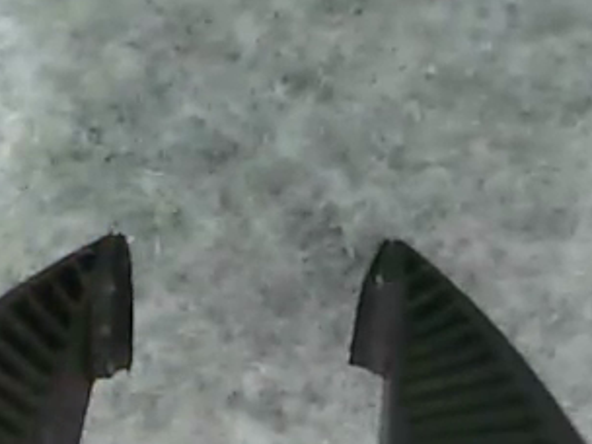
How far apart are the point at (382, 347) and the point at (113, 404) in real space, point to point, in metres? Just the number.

0.050

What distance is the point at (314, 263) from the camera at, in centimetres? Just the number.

13.4

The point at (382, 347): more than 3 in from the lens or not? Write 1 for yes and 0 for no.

1

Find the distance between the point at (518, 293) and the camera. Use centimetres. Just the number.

13.8

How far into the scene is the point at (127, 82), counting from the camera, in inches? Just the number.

4.7

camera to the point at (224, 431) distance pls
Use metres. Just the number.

0.146

